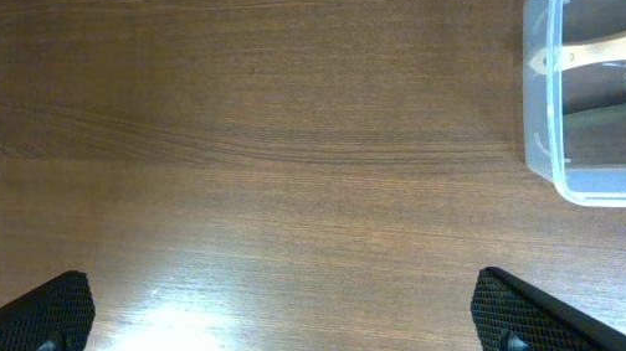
Are my fingertips within 200 millimeters of the container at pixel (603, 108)? Answer: No.
